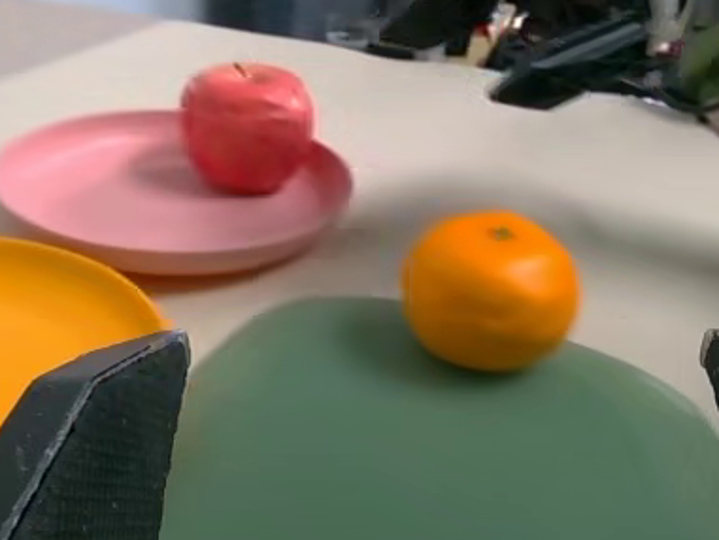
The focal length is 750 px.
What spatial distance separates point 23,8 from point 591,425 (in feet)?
2.599

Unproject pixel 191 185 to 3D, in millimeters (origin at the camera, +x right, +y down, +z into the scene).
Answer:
(-99, -50, 447)

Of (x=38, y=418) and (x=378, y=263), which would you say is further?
(x=378, y=263)

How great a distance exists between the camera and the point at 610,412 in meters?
0.297

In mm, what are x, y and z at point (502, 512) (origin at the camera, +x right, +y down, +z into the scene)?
(48, 82, 247)

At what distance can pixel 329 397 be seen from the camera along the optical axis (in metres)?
0.293

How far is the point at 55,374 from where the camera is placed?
0.079 meters

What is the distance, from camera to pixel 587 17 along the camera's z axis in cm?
34.2

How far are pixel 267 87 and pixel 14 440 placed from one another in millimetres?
378

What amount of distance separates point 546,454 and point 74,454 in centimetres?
23.2

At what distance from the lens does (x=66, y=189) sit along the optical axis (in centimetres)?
42.8

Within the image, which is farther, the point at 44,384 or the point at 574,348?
the point at 574,348

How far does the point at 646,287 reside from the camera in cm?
39.2

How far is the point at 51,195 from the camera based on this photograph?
1.374 ft

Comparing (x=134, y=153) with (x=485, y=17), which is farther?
(x=134, y=153)

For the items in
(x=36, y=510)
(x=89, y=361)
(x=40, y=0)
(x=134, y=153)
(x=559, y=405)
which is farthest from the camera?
(x=40, y=0)

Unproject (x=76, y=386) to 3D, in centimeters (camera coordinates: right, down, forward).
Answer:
(-2.8, 1.2, 7.5)

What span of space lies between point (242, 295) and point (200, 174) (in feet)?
0.393

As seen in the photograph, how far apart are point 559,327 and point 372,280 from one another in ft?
0.343

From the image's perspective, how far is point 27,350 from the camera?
302 millimetres

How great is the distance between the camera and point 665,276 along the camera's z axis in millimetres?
406

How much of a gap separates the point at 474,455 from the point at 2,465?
22.4 centimetres

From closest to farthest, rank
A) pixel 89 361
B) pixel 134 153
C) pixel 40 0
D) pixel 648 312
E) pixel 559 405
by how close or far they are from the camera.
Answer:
1. pixel 89 361
2. pixel 559 405
3. pixel 648 312
4. pixel 134 153
5. pixel 40 0
